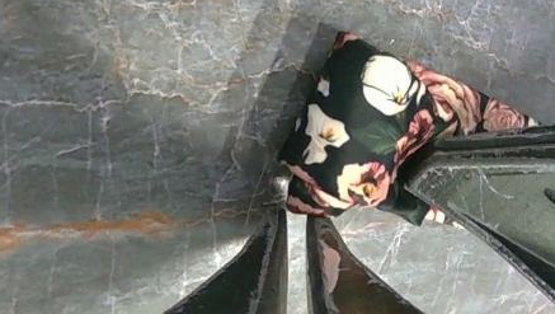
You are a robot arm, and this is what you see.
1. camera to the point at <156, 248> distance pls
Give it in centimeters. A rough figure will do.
The camera is 14cm from the point at <156, 248>.
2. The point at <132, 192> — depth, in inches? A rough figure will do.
I'd estimate 5in.
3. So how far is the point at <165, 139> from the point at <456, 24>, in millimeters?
~95mm
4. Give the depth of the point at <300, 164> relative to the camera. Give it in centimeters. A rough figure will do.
Looks like 13cm.
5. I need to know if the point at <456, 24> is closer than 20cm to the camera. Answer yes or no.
yes
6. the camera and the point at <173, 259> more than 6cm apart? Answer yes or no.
yes
